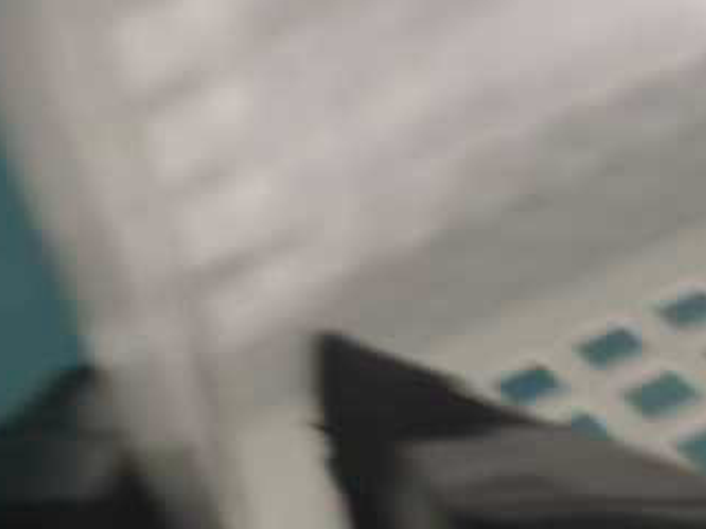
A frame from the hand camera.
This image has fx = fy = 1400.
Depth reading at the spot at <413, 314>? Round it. 25 centimeters
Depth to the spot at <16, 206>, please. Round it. 22 centimeters
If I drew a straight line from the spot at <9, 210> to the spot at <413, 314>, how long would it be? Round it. 7 centimeters
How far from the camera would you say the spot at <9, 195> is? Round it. 22 centimeters
